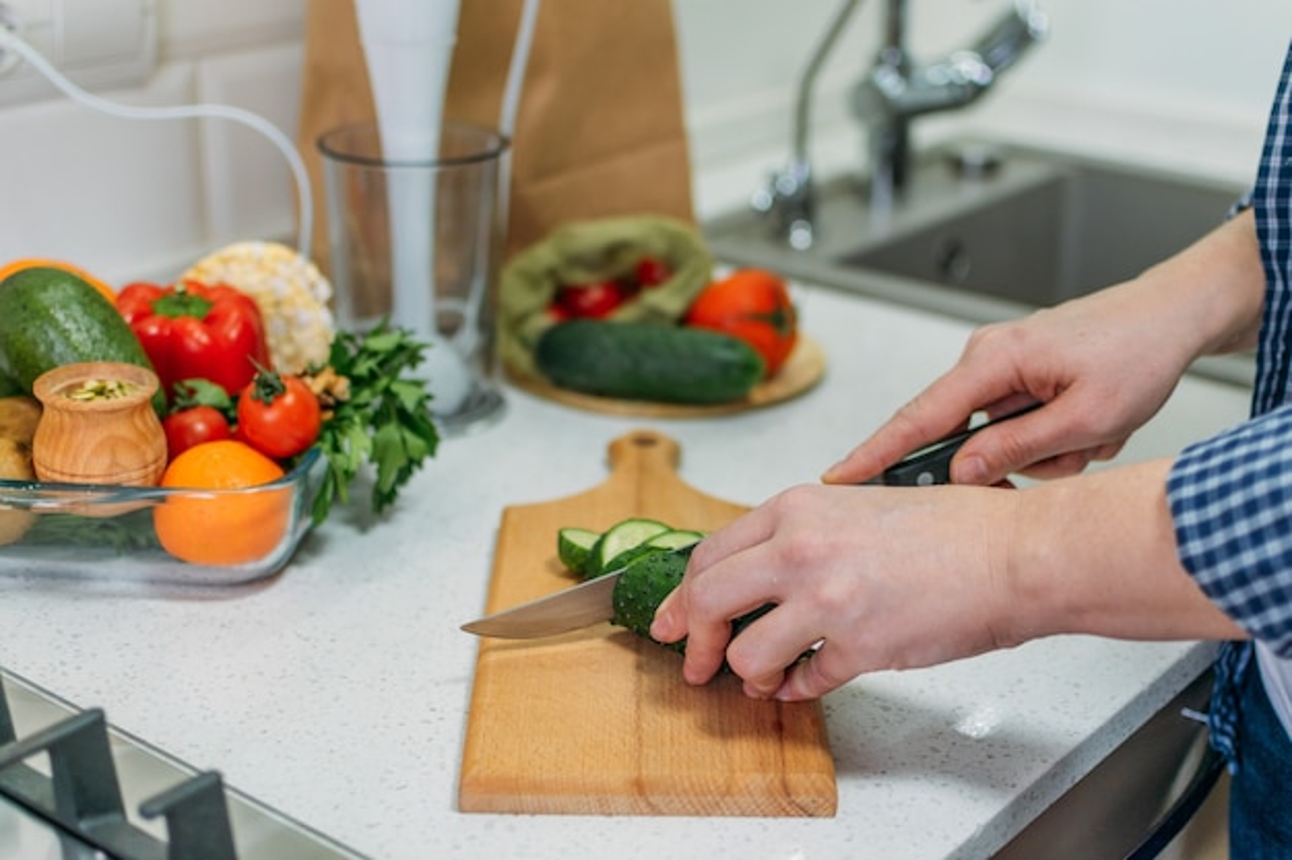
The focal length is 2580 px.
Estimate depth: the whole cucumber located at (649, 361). About 1.64 m.
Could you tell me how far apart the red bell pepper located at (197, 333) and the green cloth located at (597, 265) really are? About 0.37 m.
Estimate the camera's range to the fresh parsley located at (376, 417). About 1.46 m.
